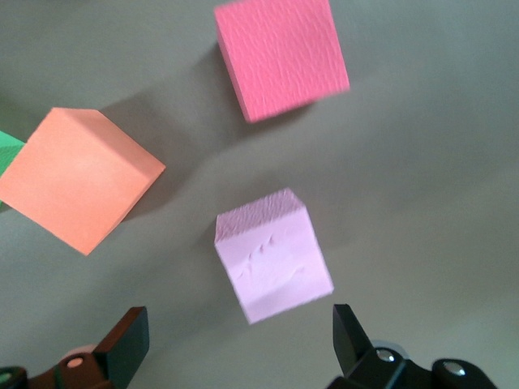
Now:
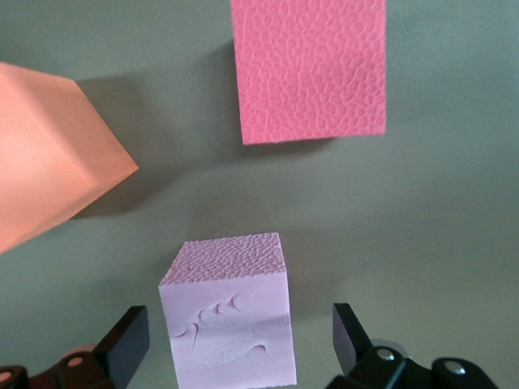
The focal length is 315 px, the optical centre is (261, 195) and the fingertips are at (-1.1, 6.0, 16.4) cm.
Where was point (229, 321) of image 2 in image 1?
[273, 256]
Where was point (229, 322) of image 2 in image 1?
[273, 257]
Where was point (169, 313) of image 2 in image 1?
[228, 262]
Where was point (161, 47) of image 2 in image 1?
[160, 66]
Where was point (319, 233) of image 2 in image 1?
[321, 180]
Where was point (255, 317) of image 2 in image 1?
[291, 248]
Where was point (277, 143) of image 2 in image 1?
[274, 116]
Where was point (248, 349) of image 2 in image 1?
[292, 274]
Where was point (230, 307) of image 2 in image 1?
[270, 246]
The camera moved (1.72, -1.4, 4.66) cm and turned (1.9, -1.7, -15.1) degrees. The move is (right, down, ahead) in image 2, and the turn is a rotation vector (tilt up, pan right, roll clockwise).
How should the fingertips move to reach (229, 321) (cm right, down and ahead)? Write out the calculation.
In image 1: (273, 256)
Lens distortion: small
Corrected for the turn = (273, 256) rotated by (-1.9, 1.7, 15.1) degrees = (265, 269)
Parallax in y = 269 - 321 = -52 px
Pixels from centre = 269 - 195 = 74 px
Depth = (focal length * move down - pixels from centre * move ahead) / parallax = (315 * (-1.4) - 74 * 4.66) / (-52) = (-441 - 344.84) / (-52) = -785.84 / (-52) = 15.1 cm
Right of the camera = (x - centre x) * depth / focal length = (229 - 261) * 15.1 / 315 = -1.5 cm
Down from the camera = (y - centre y) * depth / focal length = (321 - 195) * 15.1 / 315 = 6.0 cm
Offset = (right, down, depth) - fingertips = (-1.5, 6.0, 15.1) - (-1.1, 6.0, 16.4) = (-0.4, 0.0, -1.3) cm
Is that point where the fingertips would close? yes
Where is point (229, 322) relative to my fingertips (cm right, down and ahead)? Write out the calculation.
In image 1: (273, 257)
Lens distortion: small
Corrected for the turn = (273, 257) rotated by (-1.9, 1.7, 15.1) degrees = (264, 270)
Parallax in y = 270 - 322 = -52 px
Pixels from centre = 270 - 195 = 75 px
Depth = (focal length * move down - pixels from centre * move ahead) / parallax = (315 * (-1.4) - 75 * 4.66) / (-52) = (-441 - 349.5) / (-52) = -790.5 / (-52) = 15.2 cm
Right of the camera = (x - centre x) * depth / focal length = (229 - 261) * 15.2 / 315 = -1.5 cm
Down from the camera = (y - centre y) * depth / focal length = (322 - 195) * 15.2 / 315 = 6.1 cm
Offset = (right, down, depth) - fingertips = (-1.5, 6.1, 15.2) - (-1.1, 6.0, 16.4) = (-0.4, 0.1, -1.2) cm
Is that point where the fingertips would close? yes
